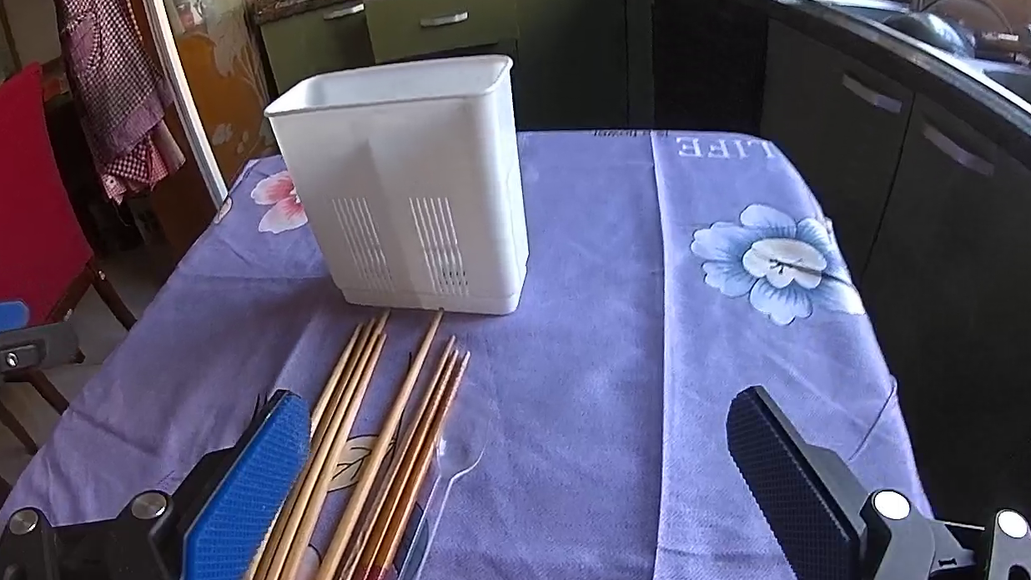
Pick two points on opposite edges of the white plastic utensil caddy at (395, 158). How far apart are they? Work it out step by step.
Real span ≈ 16.1 cm
Edge pixels: (387, 65), (408, 307)
Apparent span = √((408 - 387)² + (307 - 65)²) = 243 px
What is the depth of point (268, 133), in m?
1.598
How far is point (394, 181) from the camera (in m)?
0.281
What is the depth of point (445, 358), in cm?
31.2
